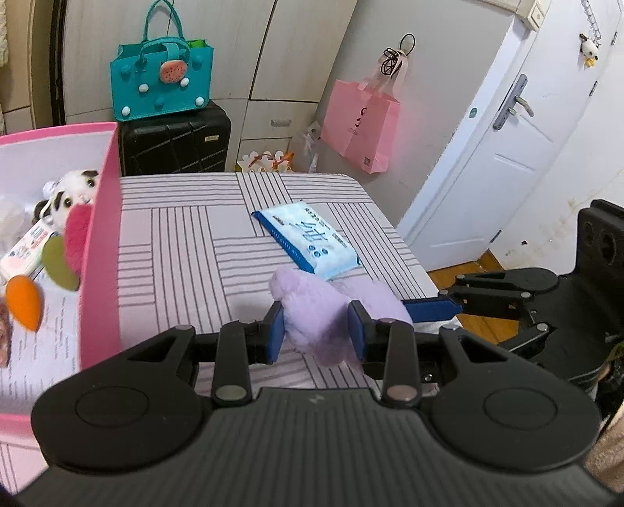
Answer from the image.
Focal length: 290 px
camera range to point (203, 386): 0.21 metres
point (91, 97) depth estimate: 0.64 metres
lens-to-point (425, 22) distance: 0.71 metres
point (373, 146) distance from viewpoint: 0.91 metres
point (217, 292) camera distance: 0.28 metres
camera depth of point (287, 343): 0.27 metres
